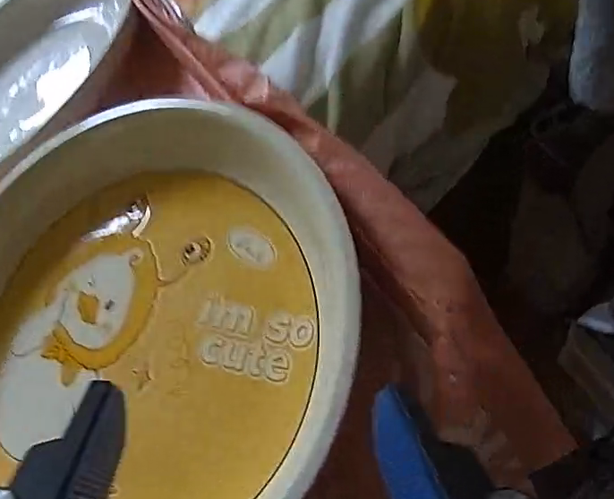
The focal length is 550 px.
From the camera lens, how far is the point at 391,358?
0.541 ft

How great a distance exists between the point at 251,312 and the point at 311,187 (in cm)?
4.9

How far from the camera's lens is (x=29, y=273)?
231mm

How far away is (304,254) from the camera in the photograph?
0.610ft

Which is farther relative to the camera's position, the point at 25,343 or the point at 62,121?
the point at 62,121

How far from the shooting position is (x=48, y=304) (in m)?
0.220

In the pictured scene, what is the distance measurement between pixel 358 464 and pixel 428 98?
441 millimetres

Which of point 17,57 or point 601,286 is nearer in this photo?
point 17,57

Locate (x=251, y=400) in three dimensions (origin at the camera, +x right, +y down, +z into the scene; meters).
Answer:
(-0.017, 0.048, 0.171)

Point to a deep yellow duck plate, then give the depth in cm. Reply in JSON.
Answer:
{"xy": [156, 343], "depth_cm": 19.4}

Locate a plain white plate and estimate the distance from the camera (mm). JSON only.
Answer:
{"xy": [30, 83], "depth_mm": 324}

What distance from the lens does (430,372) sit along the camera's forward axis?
0.157m

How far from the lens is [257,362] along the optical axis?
0.177 meters

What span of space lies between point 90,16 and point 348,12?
27.5 centimetres

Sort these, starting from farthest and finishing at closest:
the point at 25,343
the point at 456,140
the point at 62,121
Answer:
the point at 456,140, the point at 62,121, the point at 25,343

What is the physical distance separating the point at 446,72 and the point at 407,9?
7.2cm

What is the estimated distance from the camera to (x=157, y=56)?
0.268 meters

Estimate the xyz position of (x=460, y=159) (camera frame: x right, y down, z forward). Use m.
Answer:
(0.180, -0.104, 0.619)

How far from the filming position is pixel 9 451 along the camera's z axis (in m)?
0.194
